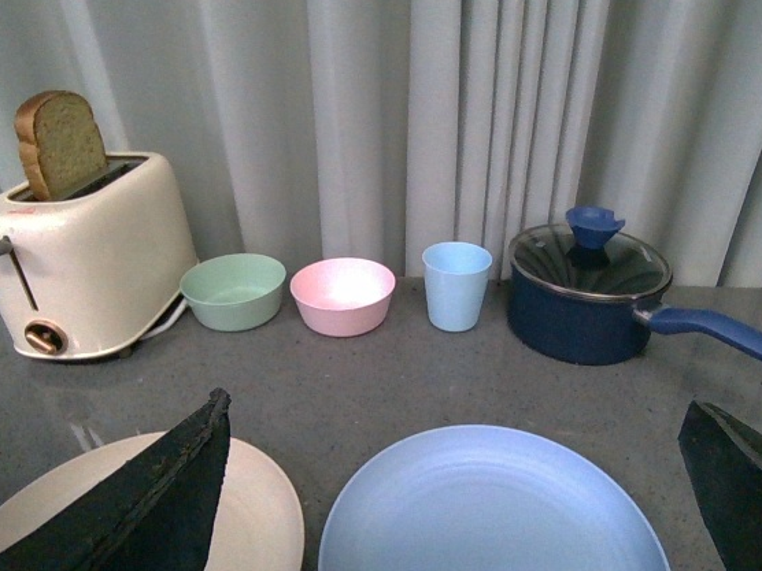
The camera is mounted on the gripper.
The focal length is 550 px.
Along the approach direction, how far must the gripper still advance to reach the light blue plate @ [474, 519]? 18.8 cm
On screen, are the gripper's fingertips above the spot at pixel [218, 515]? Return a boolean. true
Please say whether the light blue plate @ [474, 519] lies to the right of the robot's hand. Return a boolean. true
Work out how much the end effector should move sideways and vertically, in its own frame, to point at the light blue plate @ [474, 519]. right: 4.2 cm; down: 27.5 cm
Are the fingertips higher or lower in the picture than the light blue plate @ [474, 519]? higher
